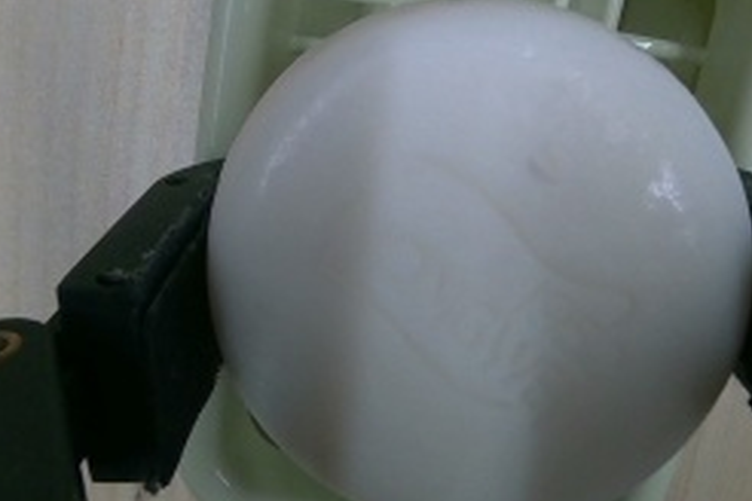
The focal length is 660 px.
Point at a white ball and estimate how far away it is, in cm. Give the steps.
Pixel: (481, 245)
Opposite edges: (209, 264), (750, 264)
Size in the image = 750 − 209 = 541 px
True size ≈ 6.1 cm
Distance from the camera = focal length × true size ÷ size in the image = 660 × 6.1 ÷ 541 = 7.4 cm
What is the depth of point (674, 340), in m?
0.071
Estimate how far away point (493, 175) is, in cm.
6.8
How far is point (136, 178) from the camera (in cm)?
13.4
